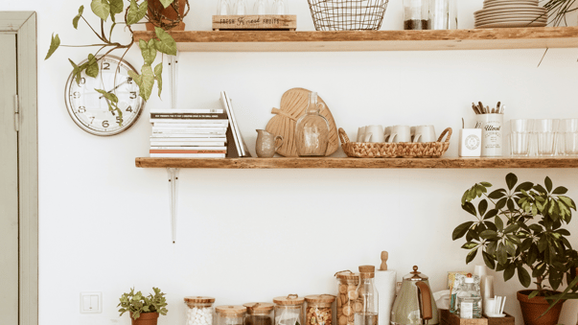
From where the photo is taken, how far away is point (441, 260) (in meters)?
2.31

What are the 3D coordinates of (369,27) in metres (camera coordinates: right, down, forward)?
(0.32, -0.53, 2.12)

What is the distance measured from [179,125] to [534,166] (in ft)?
4.46

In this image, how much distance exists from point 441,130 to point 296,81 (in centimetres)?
65

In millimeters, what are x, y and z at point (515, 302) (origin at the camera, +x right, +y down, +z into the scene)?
(960, 594, 2290)

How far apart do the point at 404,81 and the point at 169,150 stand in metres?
1.03

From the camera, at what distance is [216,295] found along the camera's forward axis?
2313 millimetres

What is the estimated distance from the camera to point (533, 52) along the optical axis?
2.30m

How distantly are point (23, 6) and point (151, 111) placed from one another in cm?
77

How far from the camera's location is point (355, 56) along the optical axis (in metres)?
2.32

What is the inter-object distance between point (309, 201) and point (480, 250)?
2.49ft

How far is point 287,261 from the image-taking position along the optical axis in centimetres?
233

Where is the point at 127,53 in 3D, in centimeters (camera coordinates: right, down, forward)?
(-69, -47, 231)

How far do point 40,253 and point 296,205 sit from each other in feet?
3.61

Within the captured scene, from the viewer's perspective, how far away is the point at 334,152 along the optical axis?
229 cm

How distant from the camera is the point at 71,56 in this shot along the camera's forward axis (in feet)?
7.57

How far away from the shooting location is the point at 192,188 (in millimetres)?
2324

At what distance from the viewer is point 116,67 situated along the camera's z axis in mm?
2296
